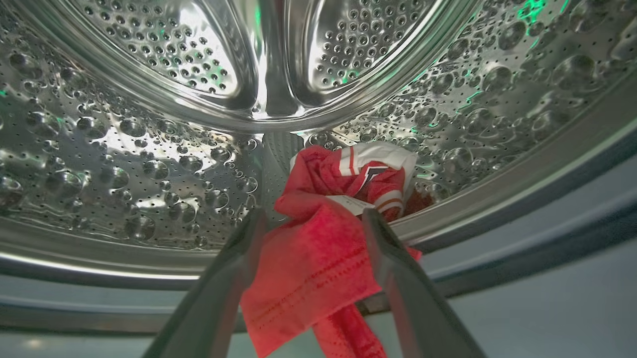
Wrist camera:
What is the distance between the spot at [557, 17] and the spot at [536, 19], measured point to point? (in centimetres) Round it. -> 2
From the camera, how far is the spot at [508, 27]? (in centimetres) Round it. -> 23
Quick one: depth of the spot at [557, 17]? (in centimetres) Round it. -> 19
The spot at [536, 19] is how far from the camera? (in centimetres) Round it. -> 21
